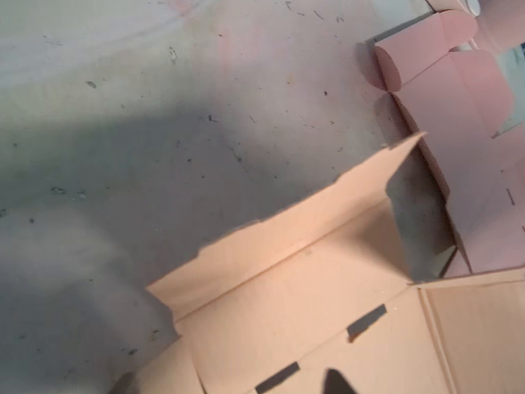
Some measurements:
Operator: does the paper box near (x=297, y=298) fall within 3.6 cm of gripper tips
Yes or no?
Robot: no
